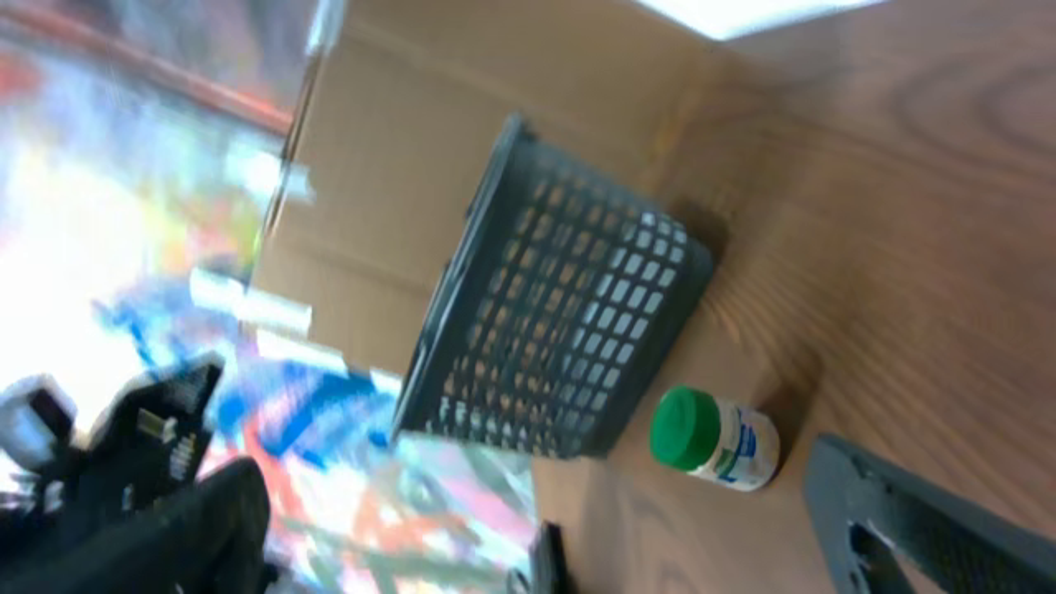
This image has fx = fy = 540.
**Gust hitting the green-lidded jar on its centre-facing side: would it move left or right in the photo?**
right

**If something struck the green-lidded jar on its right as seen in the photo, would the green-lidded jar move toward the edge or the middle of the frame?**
the middle

